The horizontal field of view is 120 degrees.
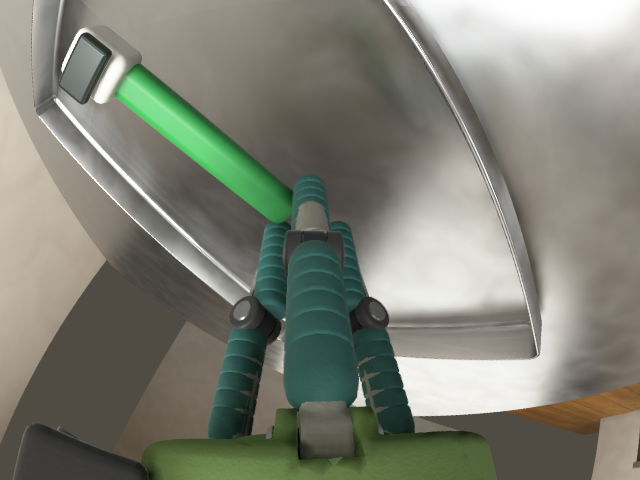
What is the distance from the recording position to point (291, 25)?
0.382ft

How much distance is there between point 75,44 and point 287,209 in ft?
0.35

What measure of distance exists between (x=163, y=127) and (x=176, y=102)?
0.01 m

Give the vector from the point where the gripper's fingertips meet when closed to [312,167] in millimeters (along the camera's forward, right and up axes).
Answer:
(53, 0, 42)

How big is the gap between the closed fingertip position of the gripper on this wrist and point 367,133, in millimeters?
62

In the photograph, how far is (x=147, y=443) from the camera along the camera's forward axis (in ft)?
13.27

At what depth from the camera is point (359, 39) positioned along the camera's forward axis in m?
0.11

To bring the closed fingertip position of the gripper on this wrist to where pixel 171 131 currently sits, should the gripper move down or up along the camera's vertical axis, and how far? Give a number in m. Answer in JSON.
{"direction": "up", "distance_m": 0.038}

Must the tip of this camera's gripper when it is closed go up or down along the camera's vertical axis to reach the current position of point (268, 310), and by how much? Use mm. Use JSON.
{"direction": "down", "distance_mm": 28}

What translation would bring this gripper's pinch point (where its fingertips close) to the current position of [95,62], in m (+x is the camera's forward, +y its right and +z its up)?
(-0.061, -0.071, 0.057)

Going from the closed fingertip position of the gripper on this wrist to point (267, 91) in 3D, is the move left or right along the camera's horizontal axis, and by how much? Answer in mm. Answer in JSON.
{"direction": "left", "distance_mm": 24}

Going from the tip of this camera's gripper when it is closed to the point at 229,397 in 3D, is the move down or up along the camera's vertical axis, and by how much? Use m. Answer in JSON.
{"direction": "down", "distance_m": 0.051}

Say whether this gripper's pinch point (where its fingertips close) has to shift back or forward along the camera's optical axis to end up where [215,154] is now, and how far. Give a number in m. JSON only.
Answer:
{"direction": "back", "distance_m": 0.022}

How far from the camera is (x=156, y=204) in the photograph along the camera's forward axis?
0.32m

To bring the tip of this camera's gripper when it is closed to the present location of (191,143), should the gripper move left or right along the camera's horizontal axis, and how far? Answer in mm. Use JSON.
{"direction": "left", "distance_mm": 44}

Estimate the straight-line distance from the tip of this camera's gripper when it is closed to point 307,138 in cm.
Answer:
6.6

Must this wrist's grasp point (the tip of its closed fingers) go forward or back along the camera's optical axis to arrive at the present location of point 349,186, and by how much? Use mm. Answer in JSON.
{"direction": "forward", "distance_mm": 53}

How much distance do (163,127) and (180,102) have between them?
0.038 ft

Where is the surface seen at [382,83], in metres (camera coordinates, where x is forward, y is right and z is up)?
(0.124, 0.028, 0.071)

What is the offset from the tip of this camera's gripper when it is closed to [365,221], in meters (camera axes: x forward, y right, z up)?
(0.071, 0.035, 0.009)
